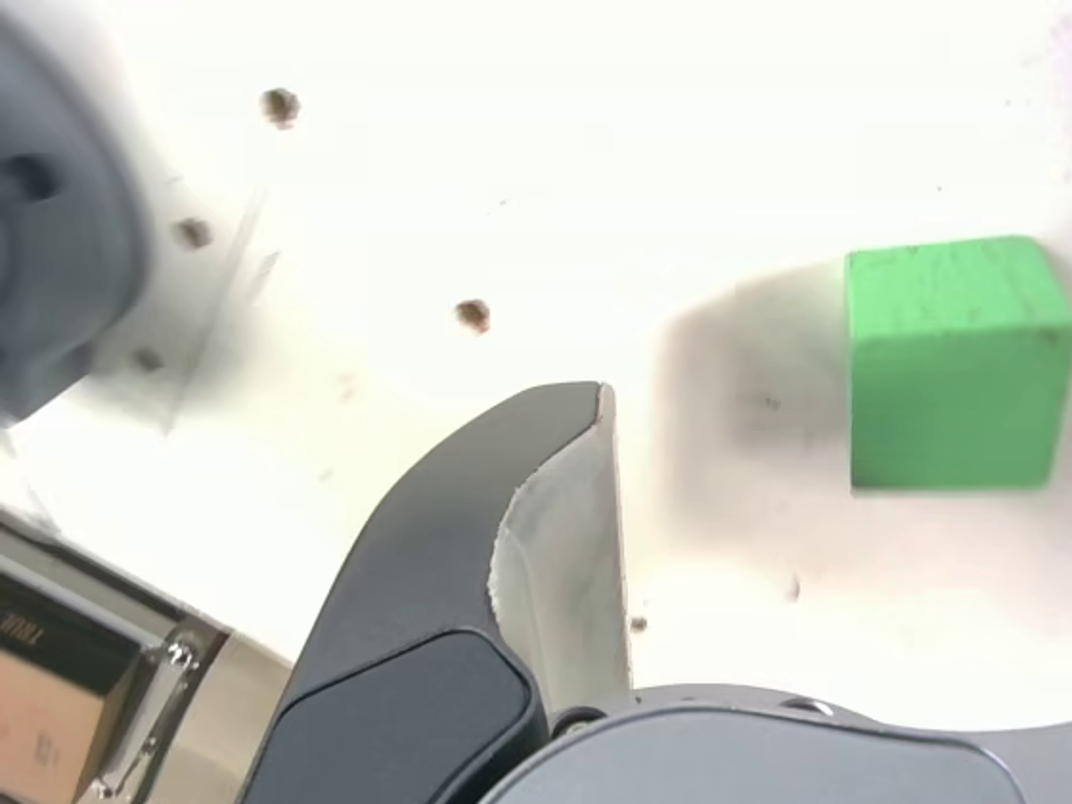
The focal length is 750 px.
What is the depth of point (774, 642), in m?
0.27
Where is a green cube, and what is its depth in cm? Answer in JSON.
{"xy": [963, 326], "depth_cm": 14.0}
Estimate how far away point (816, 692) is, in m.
0.28
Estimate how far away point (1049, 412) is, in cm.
14.5
